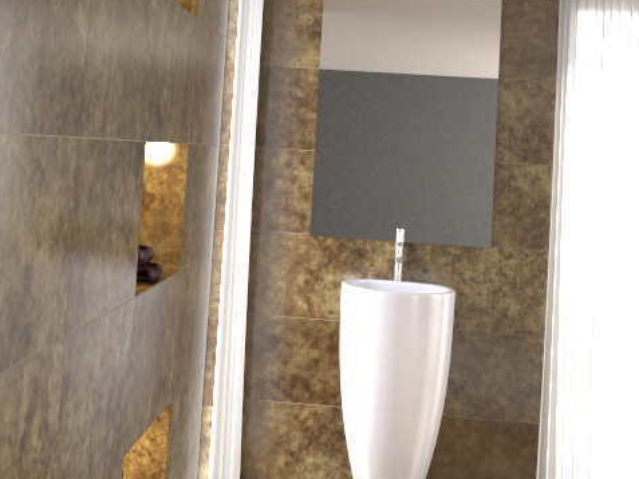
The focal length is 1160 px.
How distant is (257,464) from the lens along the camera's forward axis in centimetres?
514

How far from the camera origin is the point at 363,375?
4.68 meters

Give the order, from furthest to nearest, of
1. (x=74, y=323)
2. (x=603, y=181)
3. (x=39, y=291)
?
(x=603, y=181)
(x=74, y=323)
(x=39, y=291)

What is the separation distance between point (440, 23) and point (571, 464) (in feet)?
6.22

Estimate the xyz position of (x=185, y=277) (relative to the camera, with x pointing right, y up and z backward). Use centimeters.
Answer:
(-39, -10, -339)

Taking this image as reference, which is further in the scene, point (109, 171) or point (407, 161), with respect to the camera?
point (407, 161)

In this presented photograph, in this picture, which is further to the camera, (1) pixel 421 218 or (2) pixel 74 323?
(1) pixel 421 218

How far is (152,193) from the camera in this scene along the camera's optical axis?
327 centimetres

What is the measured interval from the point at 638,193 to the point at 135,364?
2830mm

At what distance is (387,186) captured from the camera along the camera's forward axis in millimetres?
5009

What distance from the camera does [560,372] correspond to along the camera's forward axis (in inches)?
197

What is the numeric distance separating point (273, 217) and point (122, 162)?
2.62 meters

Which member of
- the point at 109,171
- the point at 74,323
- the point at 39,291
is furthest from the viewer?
the point at 109,171

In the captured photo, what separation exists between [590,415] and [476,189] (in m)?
1.02

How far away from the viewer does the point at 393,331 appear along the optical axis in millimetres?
4616

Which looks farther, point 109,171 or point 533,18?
point 533,18

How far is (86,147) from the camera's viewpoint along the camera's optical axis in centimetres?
213

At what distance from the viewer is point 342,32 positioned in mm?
4974

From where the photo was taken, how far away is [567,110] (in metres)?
4.95

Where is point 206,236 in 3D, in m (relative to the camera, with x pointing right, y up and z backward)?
(-0.36, 0.01, -3.74)

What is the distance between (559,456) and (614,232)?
3.11ft

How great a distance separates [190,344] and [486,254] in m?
1.82

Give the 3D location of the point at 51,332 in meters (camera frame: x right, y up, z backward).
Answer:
(-0.46, -0.16, -2.02)
